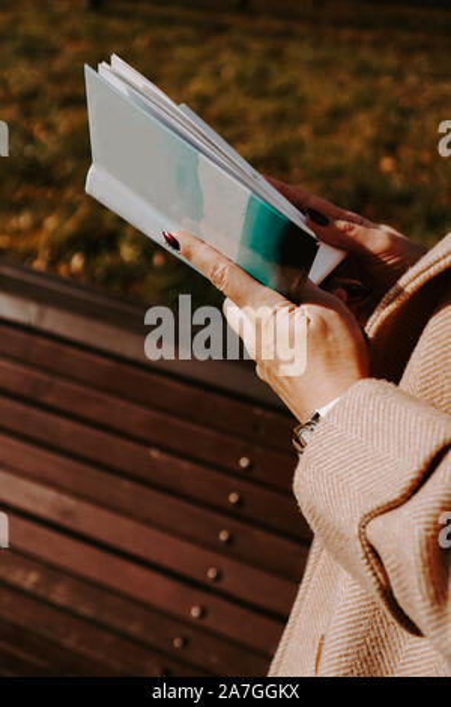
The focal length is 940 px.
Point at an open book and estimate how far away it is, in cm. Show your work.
Location: (191, 181)
Edges: (86, 87), (320, 280)
Size in the image = sqrt((320 - 86)^2 + (280 - 87)^2) = 303 px
True size ≈ 20.0 cm
Distance from the camera = focal length * true size / size in the image = 940 * 20.0 / 303 = 62.0 cm
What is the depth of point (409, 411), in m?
0.53
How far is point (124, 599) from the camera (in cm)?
88.9
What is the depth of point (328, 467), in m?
0.55
